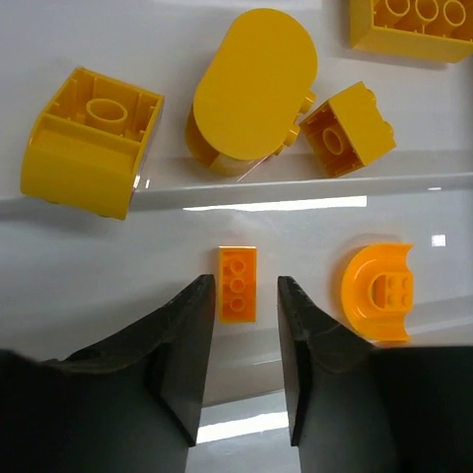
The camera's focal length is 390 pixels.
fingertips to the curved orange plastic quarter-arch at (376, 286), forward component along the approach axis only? 2.0 cm.
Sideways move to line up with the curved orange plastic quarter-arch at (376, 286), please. Right: 6.0 cm.
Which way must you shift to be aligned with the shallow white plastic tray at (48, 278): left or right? Left.
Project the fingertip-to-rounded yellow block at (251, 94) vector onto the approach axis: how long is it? 5.4 cm.
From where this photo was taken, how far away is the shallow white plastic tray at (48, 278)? 15.4 cm.
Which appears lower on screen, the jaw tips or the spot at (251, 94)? The jaw tips.
